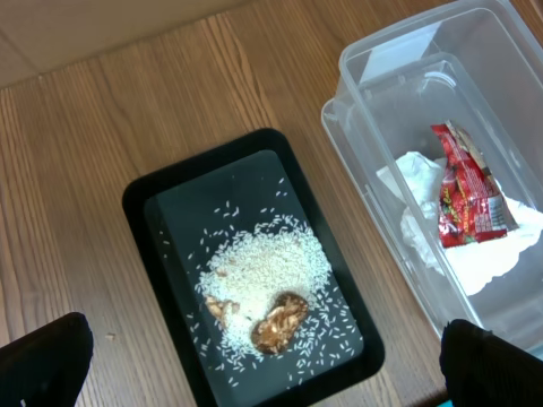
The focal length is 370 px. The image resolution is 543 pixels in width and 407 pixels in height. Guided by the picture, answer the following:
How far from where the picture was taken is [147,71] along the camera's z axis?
44.9cm

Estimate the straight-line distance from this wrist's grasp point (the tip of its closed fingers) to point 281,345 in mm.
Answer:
308

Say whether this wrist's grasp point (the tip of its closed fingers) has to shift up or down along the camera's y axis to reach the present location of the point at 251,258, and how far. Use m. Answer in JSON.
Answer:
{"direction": "down", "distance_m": 0.026}

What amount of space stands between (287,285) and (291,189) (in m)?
0.107

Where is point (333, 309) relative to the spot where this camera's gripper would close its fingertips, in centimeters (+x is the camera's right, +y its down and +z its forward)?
(6.8, 8.0, 30.0)

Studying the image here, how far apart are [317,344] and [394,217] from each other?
0.162 meters

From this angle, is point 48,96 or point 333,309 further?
point 48,96

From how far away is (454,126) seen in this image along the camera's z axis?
0.405 metres

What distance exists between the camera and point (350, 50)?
0.349 metres

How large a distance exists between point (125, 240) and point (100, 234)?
0.095 ft

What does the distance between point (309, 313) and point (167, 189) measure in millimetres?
209

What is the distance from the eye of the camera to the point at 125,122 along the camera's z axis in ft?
1.424

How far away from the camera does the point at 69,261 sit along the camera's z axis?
15.72 inches

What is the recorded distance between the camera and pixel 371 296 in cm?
40.1

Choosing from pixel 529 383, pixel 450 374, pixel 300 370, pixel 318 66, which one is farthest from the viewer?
pixel 318 66

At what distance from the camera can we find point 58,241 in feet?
1.324

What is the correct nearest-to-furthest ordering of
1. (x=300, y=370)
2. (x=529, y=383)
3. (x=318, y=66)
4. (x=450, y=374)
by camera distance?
(x=529, y=383)
(x=450, y=374)
(x=300, y=370)
(x=318, y=66)

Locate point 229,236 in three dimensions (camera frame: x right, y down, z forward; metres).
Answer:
(-0.047, 0.037, 0.408)

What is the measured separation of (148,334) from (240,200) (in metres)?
0.173

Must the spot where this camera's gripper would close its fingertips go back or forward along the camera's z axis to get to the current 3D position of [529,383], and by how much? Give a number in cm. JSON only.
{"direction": "back", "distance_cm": 3.0}

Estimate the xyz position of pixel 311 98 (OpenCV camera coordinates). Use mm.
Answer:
(49, -127, 447)

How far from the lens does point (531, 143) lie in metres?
0.406

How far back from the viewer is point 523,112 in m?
0.397

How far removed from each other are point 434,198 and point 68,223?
0.402 m

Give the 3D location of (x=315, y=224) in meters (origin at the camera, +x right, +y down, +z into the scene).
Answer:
(0.049, 0.023, 0.413)

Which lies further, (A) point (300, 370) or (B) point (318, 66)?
(B) point (318, 66)

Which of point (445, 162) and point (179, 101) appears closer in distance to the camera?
point (445, 162)
